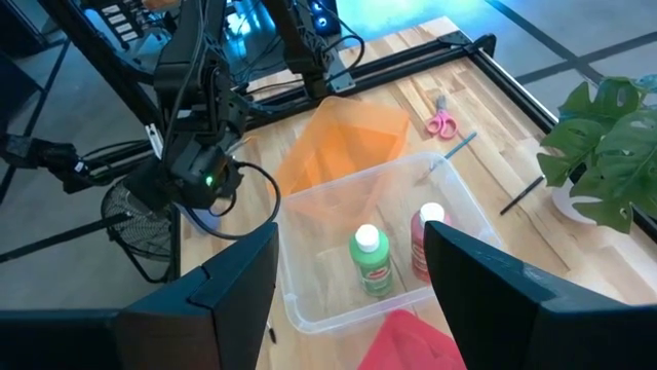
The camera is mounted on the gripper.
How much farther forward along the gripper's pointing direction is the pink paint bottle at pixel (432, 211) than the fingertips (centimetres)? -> 26.3 cm
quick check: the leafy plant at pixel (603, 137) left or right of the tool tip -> right
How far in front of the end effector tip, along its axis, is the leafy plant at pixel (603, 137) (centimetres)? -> 26.8 cm
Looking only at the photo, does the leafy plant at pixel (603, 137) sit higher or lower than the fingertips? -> higher
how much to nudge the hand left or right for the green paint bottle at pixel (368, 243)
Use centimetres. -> right by 3.7 cm
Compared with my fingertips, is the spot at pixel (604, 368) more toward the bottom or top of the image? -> bottom
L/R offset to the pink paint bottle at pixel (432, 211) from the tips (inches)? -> right by 4.5 in
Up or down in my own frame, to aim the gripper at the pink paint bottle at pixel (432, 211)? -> down
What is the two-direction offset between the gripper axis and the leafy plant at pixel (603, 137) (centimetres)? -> right by 29.7 cm, down by 2.7 cm
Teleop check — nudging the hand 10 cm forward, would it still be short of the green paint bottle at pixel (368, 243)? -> yes
